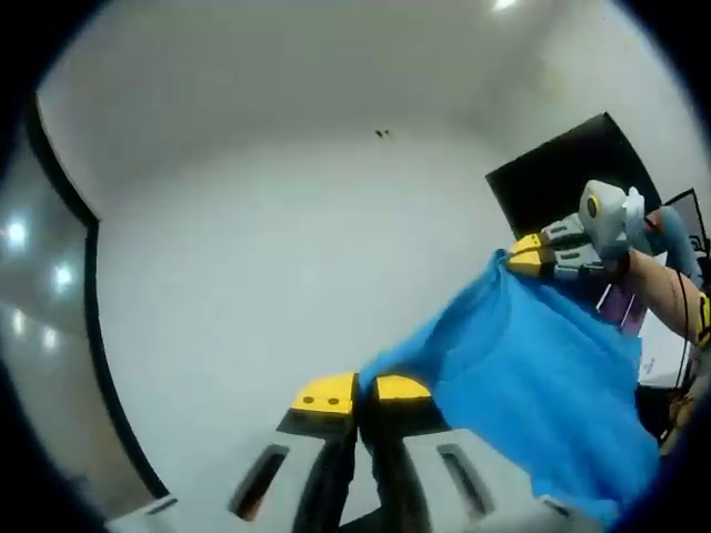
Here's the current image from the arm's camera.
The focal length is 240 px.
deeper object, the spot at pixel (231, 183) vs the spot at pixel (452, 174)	The spot at pixel (452, 174).
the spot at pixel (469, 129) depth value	1782 mm.
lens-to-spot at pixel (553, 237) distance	215 mm.
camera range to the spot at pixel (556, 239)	213 mm.
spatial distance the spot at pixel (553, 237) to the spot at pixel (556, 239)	4 mm.
